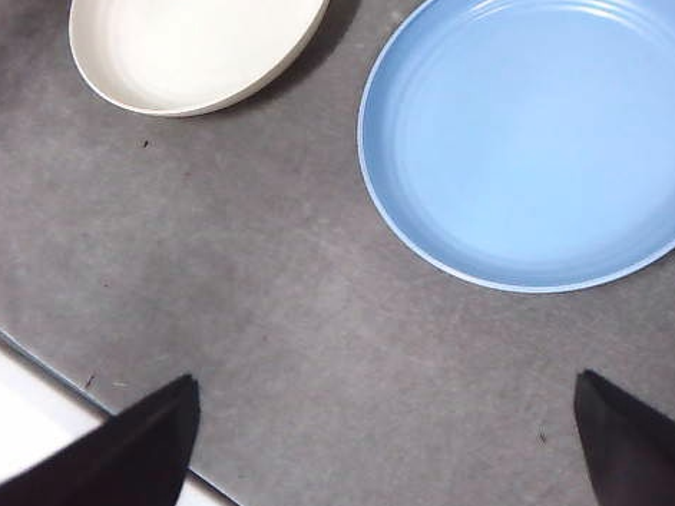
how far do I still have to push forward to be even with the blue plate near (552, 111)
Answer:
Approx. 26.4 cm
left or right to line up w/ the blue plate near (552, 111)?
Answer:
Right
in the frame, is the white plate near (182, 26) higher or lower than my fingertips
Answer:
Higher
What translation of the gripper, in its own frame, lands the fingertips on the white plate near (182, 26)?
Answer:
Left: 14.4 cm, then up: 4.6 cm, then forward: 37.6 cm
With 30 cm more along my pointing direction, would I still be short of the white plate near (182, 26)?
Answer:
Yes
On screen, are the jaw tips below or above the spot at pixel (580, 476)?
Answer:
Above
